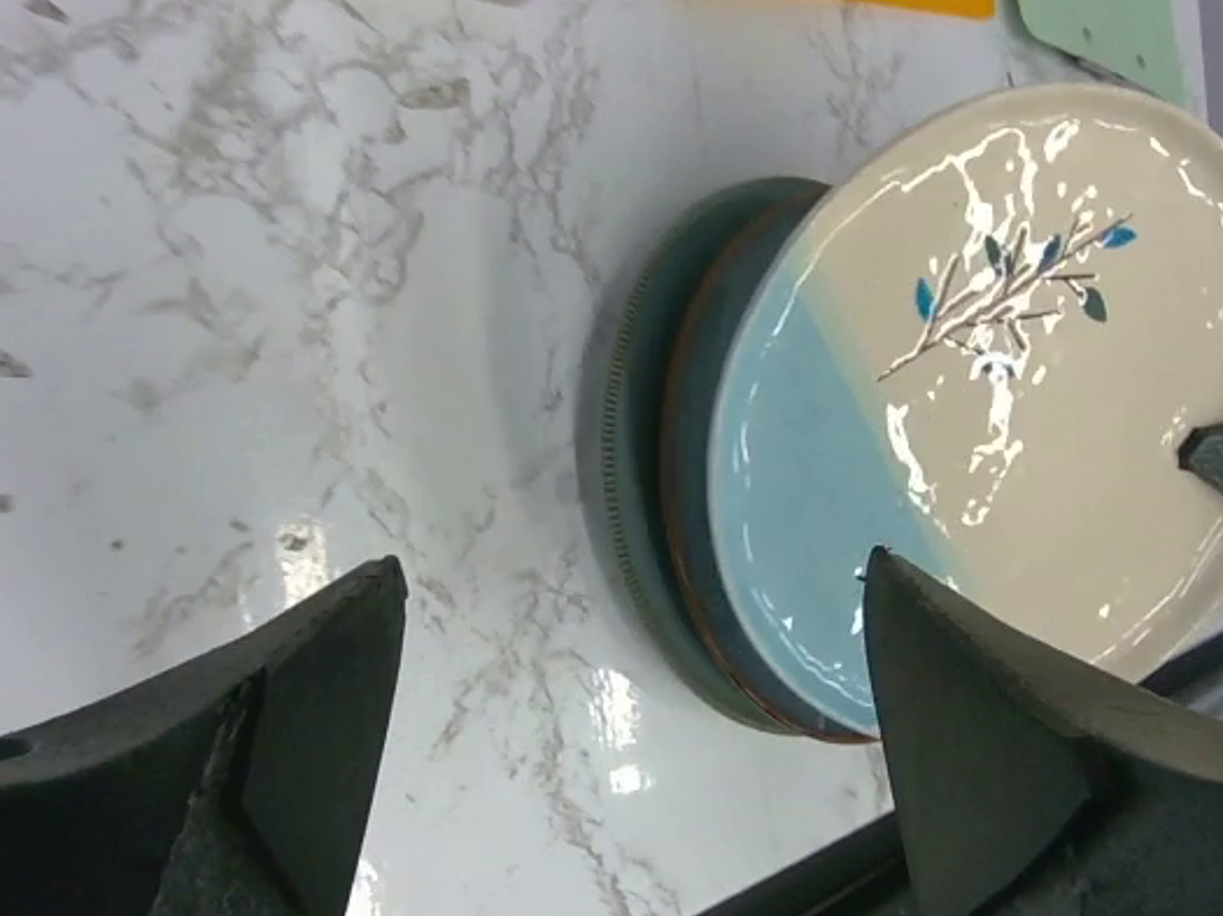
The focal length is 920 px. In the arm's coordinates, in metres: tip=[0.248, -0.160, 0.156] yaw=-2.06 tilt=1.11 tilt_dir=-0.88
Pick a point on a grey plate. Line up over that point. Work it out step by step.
Grey plate: pixel (606, 441)
Where the gripper would land: (330, 571)
Error right in the image ≈ 0.082 m
Error up in the image ≈ 0.042 m
Image right, in the arm's axes = (cos(yaw), sin(yaw)) = (cos(-2.06), sin(-2.06)) = (-0.470, -0.883)
Image up, in the arm's axes = (-sin(yaw), cos(yaw)) = (0.883, -0.470)
Move = error right * image right + error up * image up = 0.082 * (-0.470, -0.883) + 0.042 * (0.883, -0.470) = (-0.001, -0.092) m
Goal = tip + move = (0.248, -0.160) + (-0.001, -0.092) = (0.247, -0.252) m
Distance to move = sqrt((-0.001)^2 + (-0.092)^2) = 0.092 m
Lined up before the move (within 0.02 m)? 0.092 >= 0.02, so no
